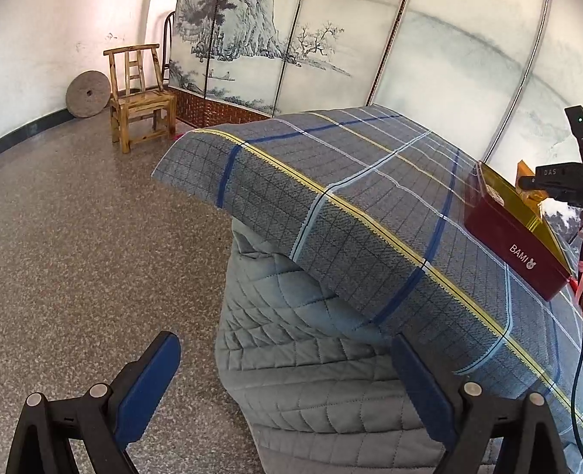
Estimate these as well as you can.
Quick one: depth of the tin at <512, 245>, in cm? Tell me briefly.
=> 23.4 centimeters from the camera.
I wonder if the surface at <340, 115> is further away from the camera than the wooden chair at <139, 94>. Reply YES or NO.
=> NO
Determine whether the surface at <465, 251> is positioned at a distance of less than 40 centimeters from the camera. Reply YES or NO.
=> YES
